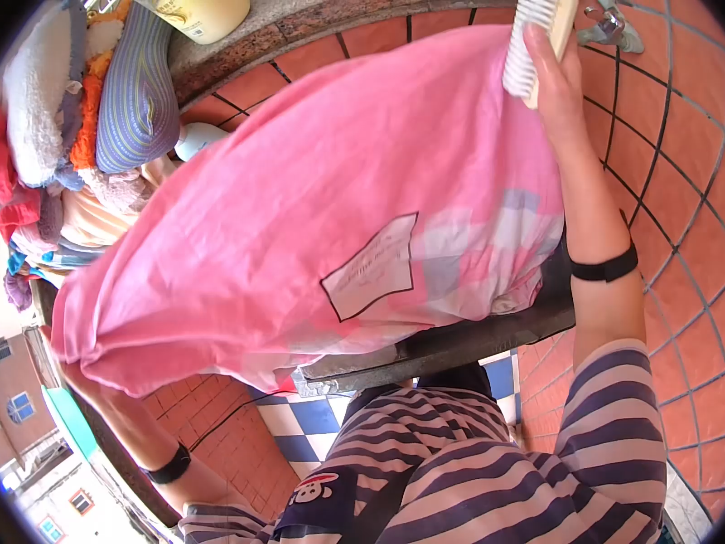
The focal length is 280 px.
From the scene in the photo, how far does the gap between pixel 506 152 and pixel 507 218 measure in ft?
0.427

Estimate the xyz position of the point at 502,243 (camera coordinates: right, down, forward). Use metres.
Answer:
(0.240, -0.049, 0.432)

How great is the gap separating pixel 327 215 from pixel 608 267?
26.7 centimetres

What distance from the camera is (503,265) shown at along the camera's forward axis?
46.8cm

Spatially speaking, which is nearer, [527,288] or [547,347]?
[527,288]

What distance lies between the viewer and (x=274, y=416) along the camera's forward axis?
142.6cm

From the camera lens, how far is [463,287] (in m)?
0.492

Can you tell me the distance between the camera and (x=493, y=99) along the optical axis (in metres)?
0.224

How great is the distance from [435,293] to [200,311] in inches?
14.63

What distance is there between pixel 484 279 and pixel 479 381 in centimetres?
24.4

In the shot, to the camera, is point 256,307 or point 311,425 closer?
point 256,307

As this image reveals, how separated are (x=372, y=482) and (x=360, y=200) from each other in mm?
287

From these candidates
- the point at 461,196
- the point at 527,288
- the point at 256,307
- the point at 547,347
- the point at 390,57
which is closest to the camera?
the point at 390,57

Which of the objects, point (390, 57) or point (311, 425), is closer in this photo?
point (390, 57)

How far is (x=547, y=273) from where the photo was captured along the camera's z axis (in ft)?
1.780

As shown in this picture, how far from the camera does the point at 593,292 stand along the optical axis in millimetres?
201

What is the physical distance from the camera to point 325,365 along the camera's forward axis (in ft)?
1.703

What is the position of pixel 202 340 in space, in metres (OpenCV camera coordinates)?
(-0.173, 0.073, 0.257)

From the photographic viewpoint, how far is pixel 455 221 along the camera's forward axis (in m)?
0.376

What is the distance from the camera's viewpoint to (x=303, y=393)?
0.557m

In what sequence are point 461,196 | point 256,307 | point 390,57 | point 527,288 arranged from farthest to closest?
1. point 527,288
2. point 461,196
3. point 256,307
4. point 390,57

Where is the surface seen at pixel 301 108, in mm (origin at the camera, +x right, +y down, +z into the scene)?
(-39, -102, 150)

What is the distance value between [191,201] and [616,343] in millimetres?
374
